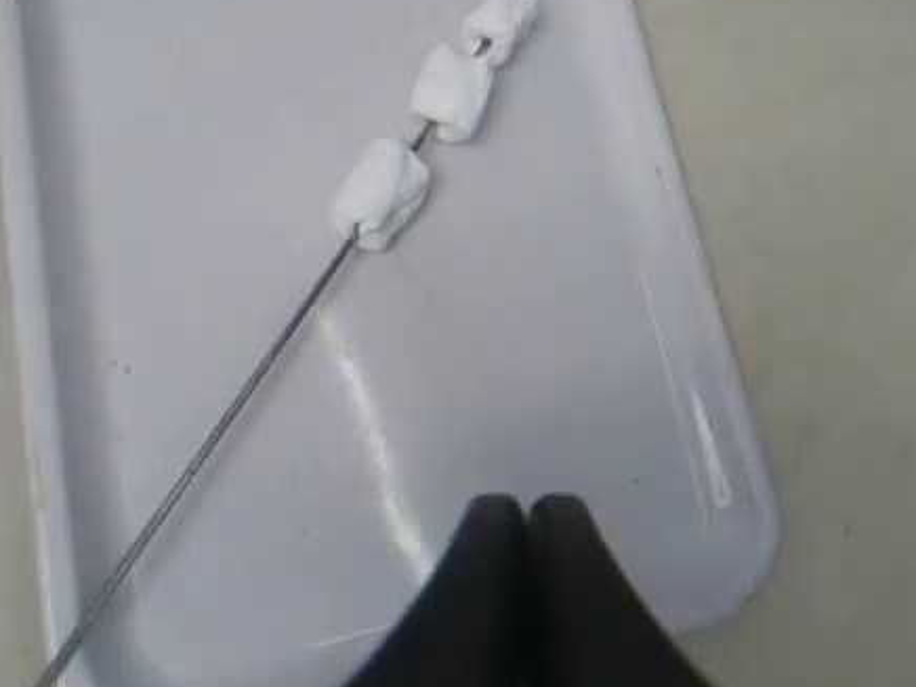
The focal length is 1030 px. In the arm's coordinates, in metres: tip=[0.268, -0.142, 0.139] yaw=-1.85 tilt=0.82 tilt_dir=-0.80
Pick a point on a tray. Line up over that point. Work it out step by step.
Tray: at (219, 9)
Spot straight below the gripper: (228, 610)
Error right in the image ≈ -0.015 m
Error up in the image ≈ 0.162 m
Image right, in the arm's axes = (cos(yaw), sin(yaw)) = (cos(-1.85), sin(-1.85)) = (-0.276, -0.961)
Image up, in the arm's axes = (-sin(yaw), cos(yaw)) = (0.961, -0.276)
Move = error right * image right + error up * image up = -0.015 * (-0.276, -0.961) + 0.162 * (0.961, -0.276) = (0.160, -0.030) m
Goal = tip + move = (0.268, -0.142) + (0.160, -0.030) = (0.428, -0.172) m
Distance to move = sqrt(0.160^2 + (-0.030)^2) = 0.163 m
Lined up before the move (within 0.02 m)? 0.163 >= 0.02, so no
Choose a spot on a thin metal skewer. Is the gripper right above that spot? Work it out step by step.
Thin metal skewer: at (345, 251)
Spot straight below the gripper: (228, 610)
Error right in the image ≈ 0.023 m
Error up in the image ≈ 0.094 m
Image right, in the arm's axes = (cos(yaw), sin(yaw)) = (cos(-1.85), sin(-1.85)) = (-0.276, -0.961)
Image up, in the arm's axes = (-sin(yaw), cos(yaw)) = (0.961, -0.276)
Move = error right * image right + error up * image up = 0.023 * (-0.276, -0.961) + 0.094 * (0.961, -0.276) = (0.084, -0.048) m
Goal = tip + move = (0.268, -0.142) + (0.084, -0.048) = (0.352, -0.190) m
Distance to move = sqrt(0.084^2 + (-0.048)^2) = 0.097 m
Lined up (within 0.02 m)? 0.097 >= 0.02, so no
